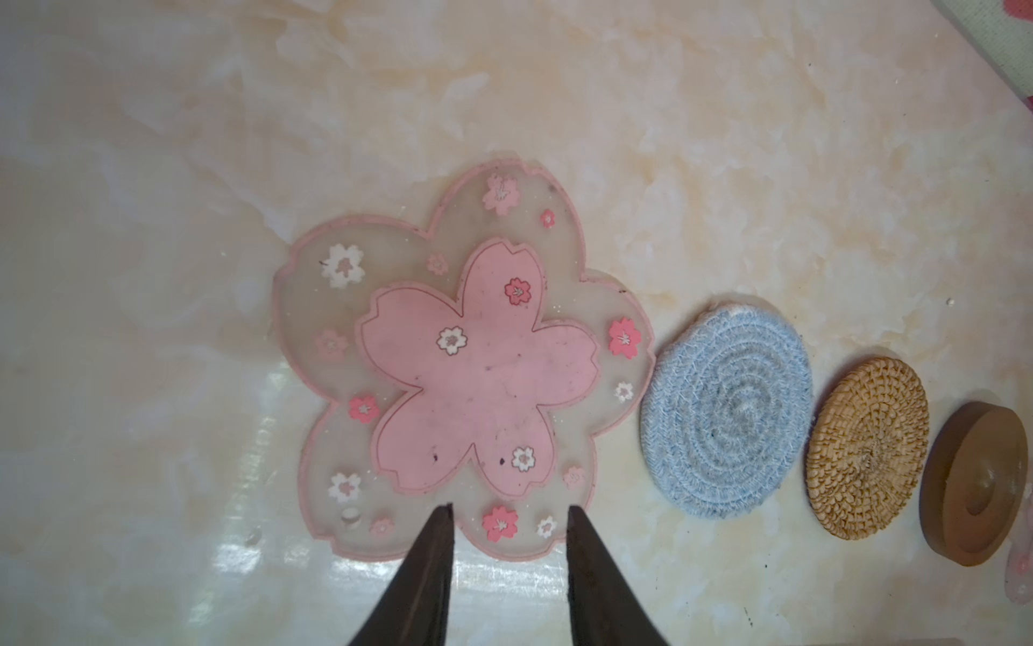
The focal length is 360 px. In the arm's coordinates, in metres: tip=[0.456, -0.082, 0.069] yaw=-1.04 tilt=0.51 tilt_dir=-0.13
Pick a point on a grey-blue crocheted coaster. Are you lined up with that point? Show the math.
Grey-blue crocheted coaster: pixel (726, 414)
Spot straight below the gripper: (467, 441)
Gap right in the image ≈ 0.131 m
Gap up in the image ≈ -0.003 m
Image right, in the arm's axes = (cos(yaw), sin(yaw)) = (cos(-1.04), sin(-1.04)) = (0.506, -0.862)
Image up, in the arm's axes = (-sin(yaw), cos(yaw)) = (0.862, 0.506)
Move = gap right × image right + gap up × image up = 0.131 × (0.506, -0.862) + (-0.003) × (0.862, 0.506) = (0.064, -0.114) m
Target = tip + move = (0.456, -0.082) + (0.064, -0.114) = (0.520, -0.196) m
Length of the move = √(0.064² + (-0.114)²) = 0.131 m
Lined up (within 0.02 m)? 0.131 ≥ 0.02, so no
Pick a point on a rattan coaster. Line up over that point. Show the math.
Rattan coaster: pixel (865, 448)
Spot straight below the gripper: (467, 441)
Gap right in the image ≈ 0.245 m
Gap up in the image ≈ -0.036 m
Image right, in the arm's axes = (cos(yaw), sin(yaw)) = (cos(-1.04), sin(-1.04)) = (0.506, -0.862)
Image up, in the arm's axes = (-sin(yaw), cos(yaw)) = (0.862, 0.506)
Move = gap right × image right + gap up × image up = 0.245 × (0.506, -0.862) + (-0.036) × (0.862, 0.506) = (0.093, -0.229) m
Target = tip + move = (0.456, -0.082) + (0.093, -0.229) = (0.549, -0.311) m
Length of the move = √(0.093² + (-0.229)²) = 0.247 m
Already lined up (within 0.02 m)? 0.247 ≥ 0.02, so no
